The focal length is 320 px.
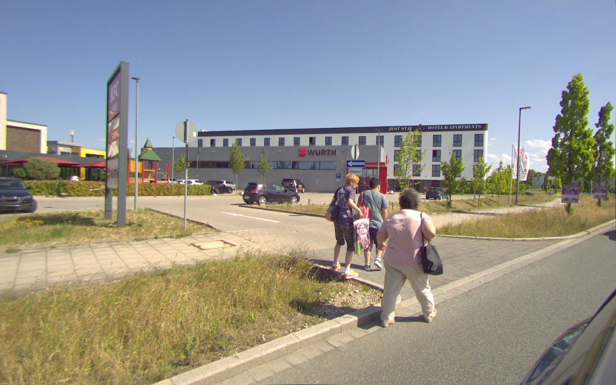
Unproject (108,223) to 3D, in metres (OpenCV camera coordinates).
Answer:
(-5.68, 0.98, 9.27)

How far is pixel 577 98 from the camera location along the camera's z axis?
15.1 meters

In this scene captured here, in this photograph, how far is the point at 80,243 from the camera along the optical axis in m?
6.71

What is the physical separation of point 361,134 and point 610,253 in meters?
68.8

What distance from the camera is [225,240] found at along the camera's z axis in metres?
7.61

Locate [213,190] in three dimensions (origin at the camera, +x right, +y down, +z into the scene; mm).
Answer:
(-9515, 114, 33391)

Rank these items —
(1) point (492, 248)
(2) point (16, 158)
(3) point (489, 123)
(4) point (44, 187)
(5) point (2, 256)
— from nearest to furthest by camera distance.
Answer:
(5) point (2, 256) < (1) point (492, 248) < (4) point (44, 187) < (2) point (16, 158) < (3) point (489, 123)

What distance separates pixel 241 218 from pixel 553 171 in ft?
50.0

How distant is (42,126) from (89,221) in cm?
3488

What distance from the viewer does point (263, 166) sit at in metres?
45.9

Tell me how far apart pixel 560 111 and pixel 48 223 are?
22.1 meters

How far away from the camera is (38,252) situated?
606 centimetres

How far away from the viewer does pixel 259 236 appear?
825 cm

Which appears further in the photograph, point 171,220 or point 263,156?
point 263,156

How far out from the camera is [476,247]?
778 centimetres

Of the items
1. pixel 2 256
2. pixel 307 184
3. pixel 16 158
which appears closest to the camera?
pixel 2 256

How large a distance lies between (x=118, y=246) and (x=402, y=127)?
71236 mm

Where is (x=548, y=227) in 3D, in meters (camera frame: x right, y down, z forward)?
(7.78, 1.20, 10.12)

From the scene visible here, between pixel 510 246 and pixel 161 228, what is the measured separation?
9.11 meters

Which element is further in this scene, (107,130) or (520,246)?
(107,130)

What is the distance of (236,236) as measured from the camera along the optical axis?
818 centimetres

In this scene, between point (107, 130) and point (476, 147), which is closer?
point (107, 130)

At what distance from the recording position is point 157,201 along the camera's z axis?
22393 mm
